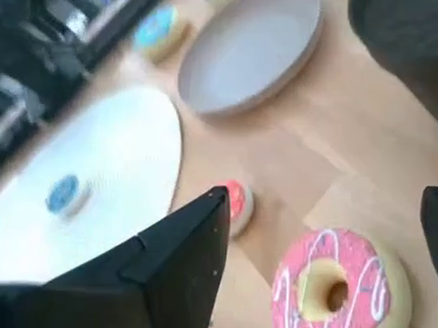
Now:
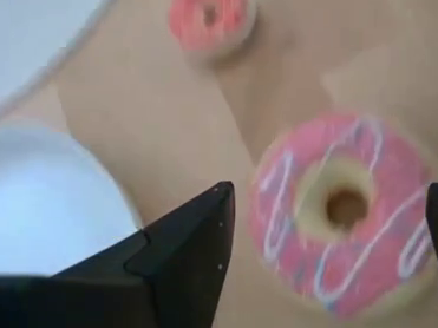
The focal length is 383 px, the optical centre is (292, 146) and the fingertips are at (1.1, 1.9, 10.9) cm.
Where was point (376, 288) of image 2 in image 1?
out of view
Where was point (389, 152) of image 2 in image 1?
[343, 243]
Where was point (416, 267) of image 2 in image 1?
[384, 309]
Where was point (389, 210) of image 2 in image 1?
[356, 278]
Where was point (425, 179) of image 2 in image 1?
[371, 251]
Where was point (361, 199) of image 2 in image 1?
[343, 285]
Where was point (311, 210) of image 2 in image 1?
[311, 303]
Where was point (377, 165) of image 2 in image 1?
[339, 254]
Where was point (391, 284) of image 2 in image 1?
out of view
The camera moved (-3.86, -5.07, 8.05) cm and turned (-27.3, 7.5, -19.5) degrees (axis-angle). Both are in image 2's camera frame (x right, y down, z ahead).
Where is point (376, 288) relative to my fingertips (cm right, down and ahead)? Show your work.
Same point in image 1: out of view, so can't triangulate
Depth by eye ≈ 13.8 cm
Right of the camera = (x - centre x) * depth / focal length = (376 - 292) * 13.8 / 383 = 3.0 cm
Down from the camera = (y - centre y) * depth / focal length = (288 - 146) * 13.8 / 383 = 5.1 cm
Offset = (right, down, depth) - fingertips = (3.0, 5.1, 13.8) - (1.1, 1.9, 10.9) = (1.9, 3.2, 2.9) cm
Between the fingers? no
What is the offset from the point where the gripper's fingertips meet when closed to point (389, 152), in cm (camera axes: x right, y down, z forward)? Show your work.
Same point in image 1: (343, 243)
Lens distortion: small
Without the rotation = (343, 243) rotated by (27.3, -7.5, 19.5) degrees = (289, 63)
Shift in x = 289 - 389 = -100 px
Pixels from centre = 289 - 292 = -3 px
Depth = (focal length * move right - pixels from centre * move ahead) / shift = (383 * (-3.86) - (-3) * 8.05) / (-100) = (-1478.38 - (-24.15)) / (-100) = -1454.23 / (-100) = 14.5 cm
Right of the camera = (x - centre x) * depth / focal length = (389 - 292) * 14.5 / 383 = 3.7 cm
Down from the camera = (y - centre y) * depth / focal length = (152 - 146) * 14.5 / 383 = 0.2 cm
Offset = (right, down, depth) - fingertips = (3.7, 0.2, 14.5) - (1.1, 1.9, 10.9) = (2.6, -1.7, 3.6) cm
Between the fingers? no
